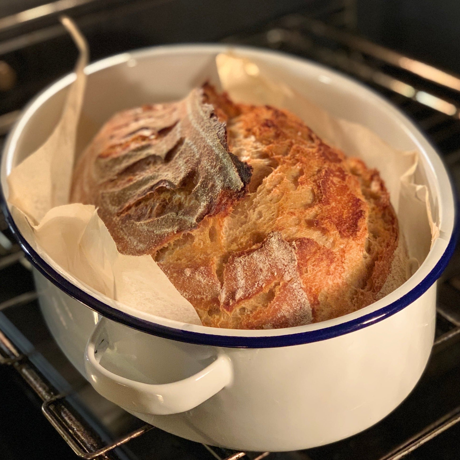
Prompt: How far is the sourdough bread loaf from me, looking through this camera, in inches?
Response: 20.0 inches

Prompt: What's the end-to-end length of the sourdough bread loaf, in inches?
Response: 8.2 inches

Prompt: how far between the pot handle at (151, 392) and the sourdough bread loaf at (242, 211)
In inches, please.
Response: 5.1 inches

